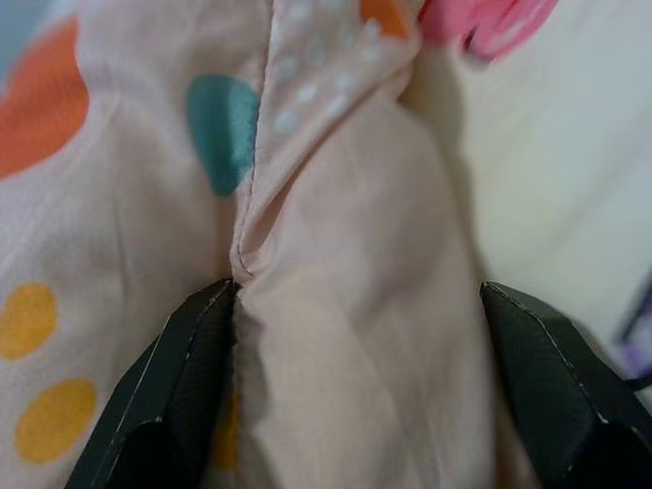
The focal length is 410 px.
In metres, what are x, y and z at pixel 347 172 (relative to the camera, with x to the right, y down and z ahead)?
(0.005, -0.016, 0.095)

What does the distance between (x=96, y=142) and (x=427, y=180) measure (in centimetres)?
7.9

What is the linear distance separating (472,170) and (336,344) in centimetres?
7.4

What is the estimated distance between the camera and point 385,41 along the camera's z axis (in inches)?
4.42

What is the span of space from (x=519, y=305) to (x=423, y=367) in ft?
0.082

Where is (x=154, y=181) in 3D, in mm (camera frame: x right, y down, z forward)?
(-40, -14, 96)

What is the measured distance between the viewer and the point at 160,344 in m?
0.079

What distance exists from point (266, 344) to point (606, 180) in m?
0.091

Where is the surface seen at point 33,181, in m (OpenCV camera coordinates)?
(-0.067, -0.014, 0.094)

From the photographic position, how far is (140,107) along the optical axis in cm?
9.9

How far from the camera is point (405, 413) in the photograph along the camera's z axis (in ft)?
0.260

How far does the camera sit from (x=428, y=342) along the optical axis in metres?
0.087

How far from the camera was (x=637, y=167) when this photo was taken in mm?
97

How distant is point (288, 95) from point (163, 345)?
6.5cm

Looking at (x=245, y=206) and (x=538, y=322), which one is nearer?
(x=538, y=322)

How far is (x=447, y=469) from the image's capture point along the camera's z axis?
0.257 ft

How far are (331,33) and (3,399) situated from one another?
0.109 m

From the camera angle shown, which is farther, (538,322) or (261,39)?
(261,39)

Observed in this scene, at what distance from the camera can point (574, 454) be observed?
7.0 cm

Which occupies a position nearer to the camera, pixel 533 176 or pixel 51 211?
pixel 51 211

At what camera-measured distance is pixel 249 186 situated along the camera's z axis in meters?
0.103
